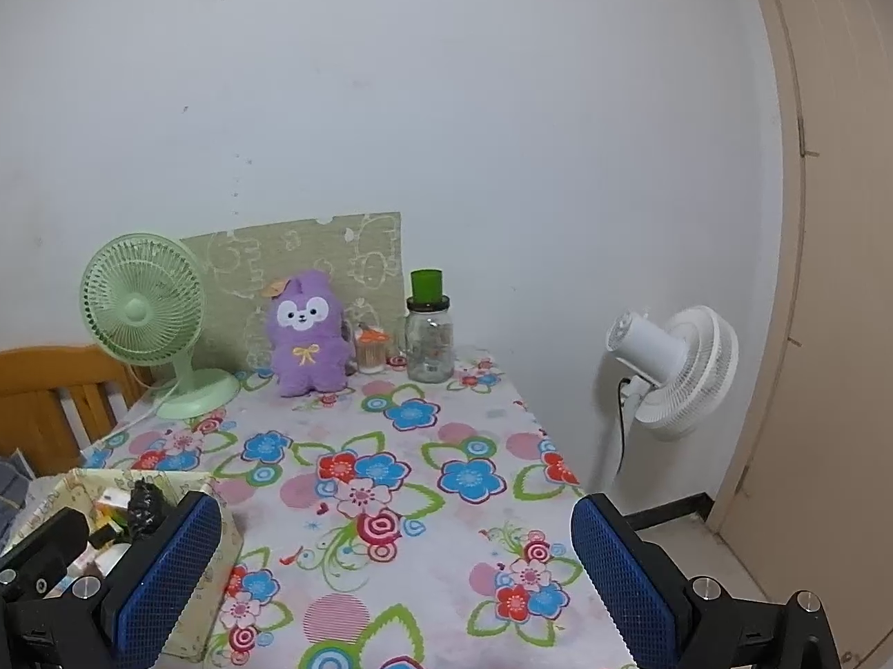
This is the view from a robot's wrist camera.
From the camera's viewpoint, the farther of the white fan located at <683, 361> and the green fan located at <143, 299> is the white fan.
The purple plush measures 13 centimetres across.
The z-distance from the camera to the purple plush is 70 centimetres.
